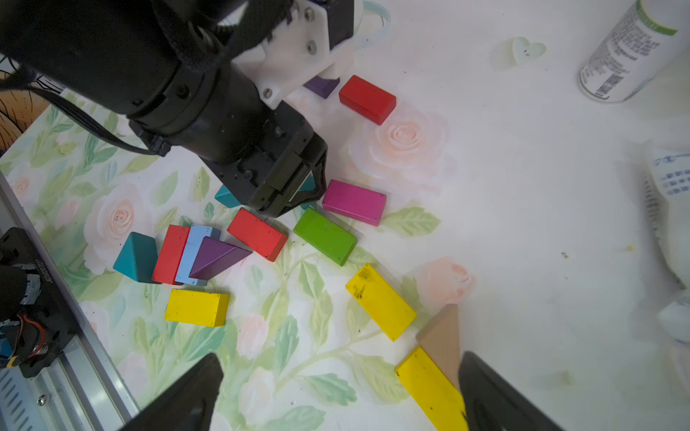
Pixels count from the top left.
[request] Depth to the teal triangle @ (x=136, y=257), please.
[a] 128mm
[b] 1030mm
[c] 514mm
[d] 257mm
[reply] d
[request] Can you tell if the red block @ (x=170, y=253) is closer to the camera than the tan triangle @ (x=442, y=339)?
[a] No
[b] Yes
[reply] a
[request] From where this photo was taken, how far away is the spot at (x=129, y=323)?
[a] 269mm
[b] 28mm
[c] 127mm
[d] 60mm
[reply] a
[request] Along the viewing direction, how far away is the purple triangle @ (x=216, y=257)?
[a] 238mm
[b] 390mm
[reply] a
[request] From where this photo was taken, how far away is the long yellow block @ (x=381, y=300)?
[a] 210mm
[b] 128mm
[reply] a
